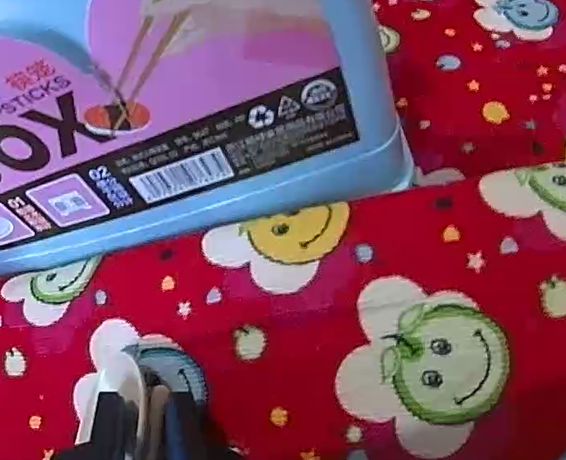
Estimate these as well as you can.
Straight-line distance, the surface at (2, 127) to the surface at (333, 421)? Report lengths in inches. It's about 4.1in.
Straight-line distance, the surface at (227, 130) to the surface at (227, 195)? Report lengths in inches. It's about 0.9in.
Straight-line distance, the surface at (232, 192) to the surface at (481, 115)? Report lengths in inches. It's about 3.6in.
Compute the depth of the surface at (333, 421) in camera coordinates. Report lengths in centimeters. Maybe 10.6cm.
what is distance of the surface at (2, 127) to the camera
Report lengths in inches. Around 4.1in.
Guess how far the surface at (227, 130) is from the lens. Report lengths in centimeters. Estimated at 12.0cm.
